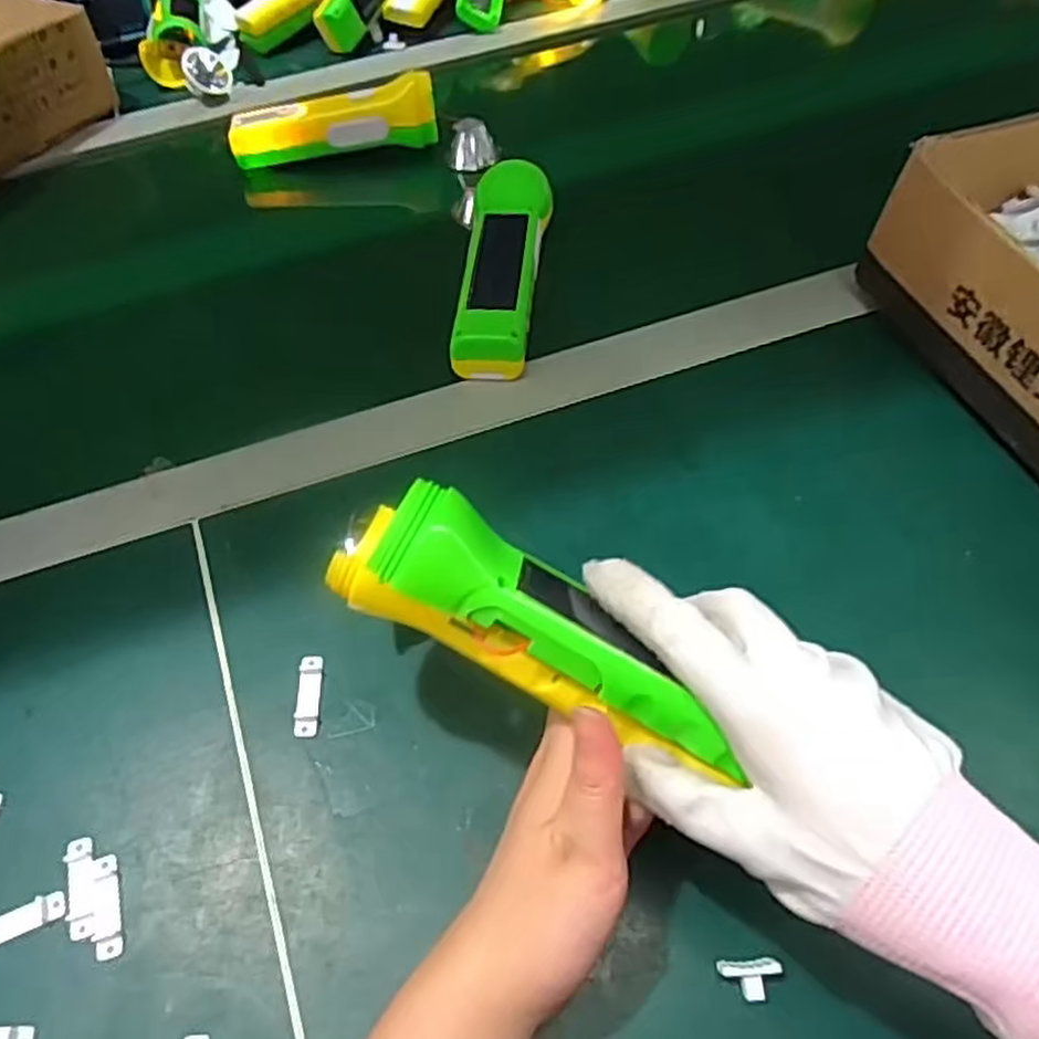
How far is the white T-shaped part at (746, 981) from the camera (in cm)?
26.6
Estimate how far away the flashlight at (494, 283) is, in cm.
47.4
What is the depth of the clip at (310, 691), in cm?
34.3
